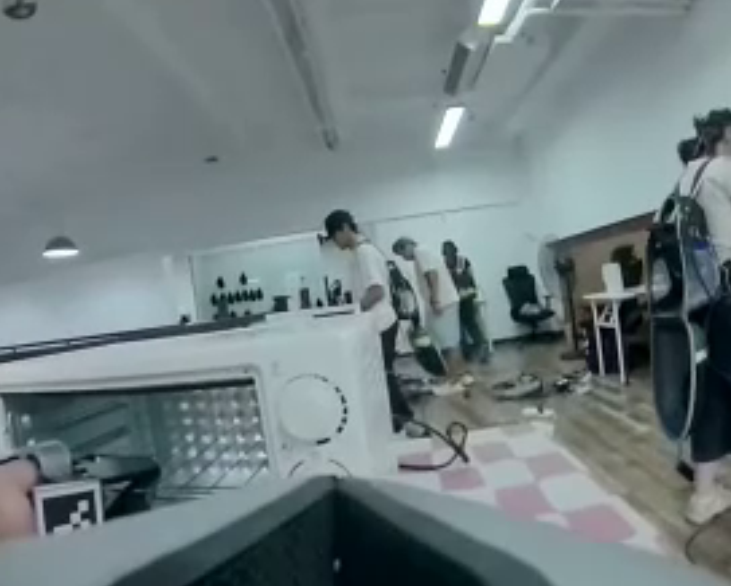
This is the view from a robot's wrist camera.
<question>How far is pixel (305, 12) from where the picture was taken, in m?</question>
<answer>Pixel (305, 12) lies at roughly 2.85 meters from the camera.</answer>
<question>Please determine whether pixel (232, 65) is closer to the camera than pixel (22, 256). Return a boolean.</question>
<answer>True</answer>
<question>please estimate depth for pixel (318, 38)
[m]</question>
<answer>The distance from the camera to pixel (318, 38) is 3.23 meters.</answer>
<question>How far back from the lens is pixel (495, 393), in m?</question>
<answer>Along the camera's viewing axis, pixel (495, 393) is 3.53 meters out.</answer>
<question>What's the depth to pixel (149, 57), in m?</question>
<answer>The camera depth at pixel (149, 57) is 3.14 meters.</answer>
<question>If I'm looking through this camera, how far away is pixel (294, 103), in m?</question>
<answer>The distance from the camera to pixel (294, 103) is 4.57 meters.</answer>
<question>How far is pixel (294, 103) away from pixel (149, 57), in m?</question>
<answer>Straight-line distance, pixel (294, 103) to pixel (149, 57): 1.83 meters.</answer>
